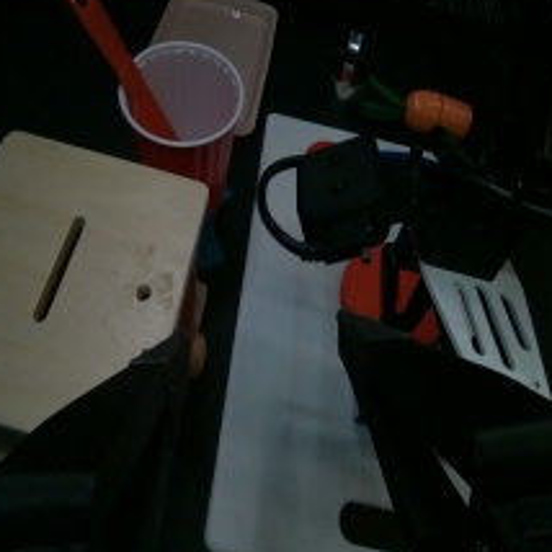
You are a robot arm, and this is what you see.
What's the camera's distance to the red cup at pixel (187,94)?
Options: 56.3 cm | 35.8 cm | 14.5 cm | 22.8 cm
35.8 cm
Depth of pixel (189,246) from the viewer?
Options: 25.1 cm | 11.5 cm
25.1 cm
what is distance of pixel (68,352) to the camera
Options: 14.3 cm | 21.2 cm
21.2 cm
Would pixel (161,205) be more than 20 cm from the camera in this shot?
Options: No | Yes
Yes
